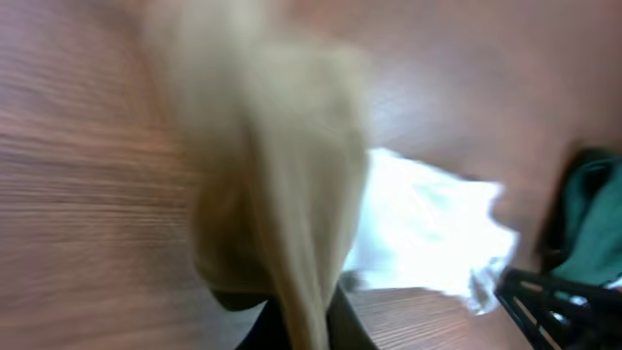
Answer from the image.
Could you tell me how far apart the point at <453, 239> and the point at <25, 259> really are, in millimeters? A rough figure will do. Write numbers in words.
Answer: Three hundred two millimetres
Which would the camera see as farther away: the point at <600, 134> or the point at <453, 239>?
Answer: The point at <600, 134>
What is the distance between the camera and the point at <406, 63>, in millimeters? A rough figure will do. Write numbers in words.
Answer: One hundred ninety-six millimetres
